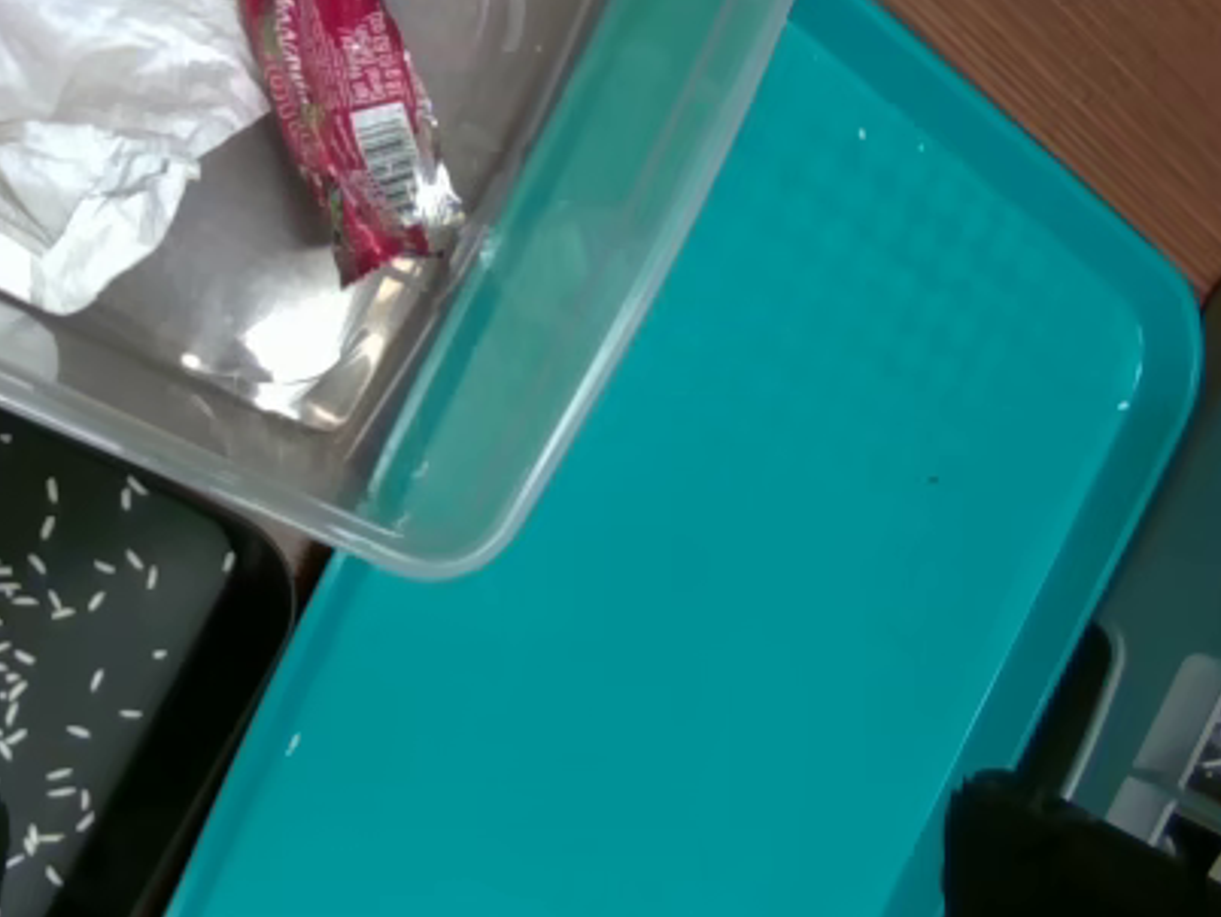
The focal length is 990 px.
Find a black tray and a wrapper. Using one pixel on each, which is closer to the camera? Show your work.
Black tray: at (159, 608), depth ≈ 27.7 cm
Wrapper: at (332, 62), depth ≈ 23.5 cm
Depths: 23.5 < 27.7
Closer to the camera: wrapper
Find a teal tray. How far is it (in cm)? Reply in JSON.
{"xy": [721, 578], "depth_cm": 34.8}
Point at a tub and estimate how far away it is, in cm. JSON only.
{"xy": [508, 426], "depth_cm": 21.4}
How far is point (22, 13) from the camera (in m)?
0.205
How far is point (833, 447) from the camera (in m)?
0.356
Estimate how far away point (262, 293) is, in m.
0.272
